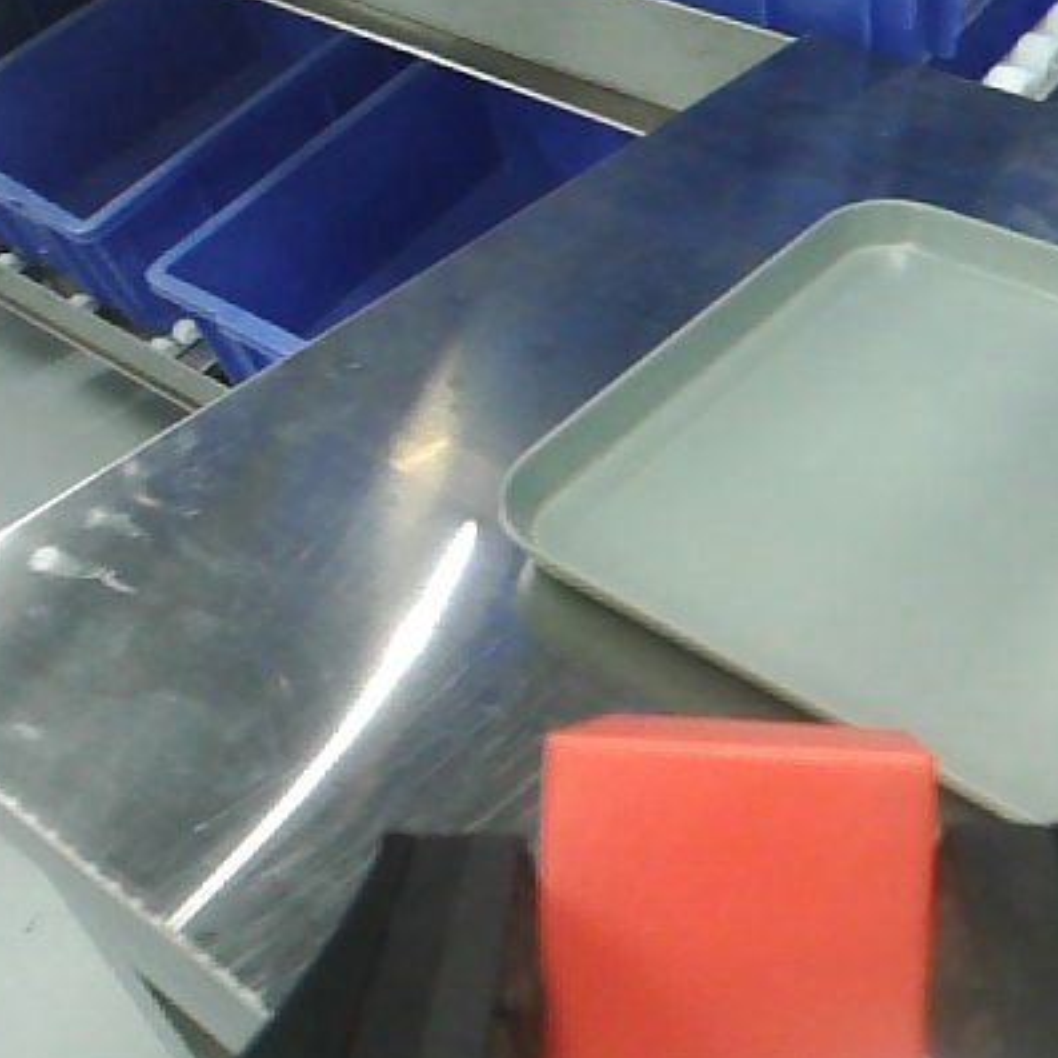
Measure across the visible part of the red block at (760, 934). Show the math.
True size ≈ 3.1 cm
Opposite edges: (538, 922), (929, 944)
Size in pixels = √((929 − 538)² + (944 − 922)²) = 392 px
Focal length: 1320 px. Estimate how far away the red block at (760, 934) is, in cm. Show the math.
Distance from the camera = focal length × true size / size in pixels = 1320 × 3.1 / 392 = 10.4 cm
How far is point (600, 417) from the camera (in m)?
0.417
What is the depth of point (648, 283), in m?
0.490
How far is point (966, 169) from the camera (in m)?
0.538
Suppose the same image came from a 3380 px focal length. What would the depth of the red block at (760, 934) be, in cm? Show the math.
Distance from the camera = focal length × true size / size in pixels = 3380 × 3.1 / 392 = 26.7 cm
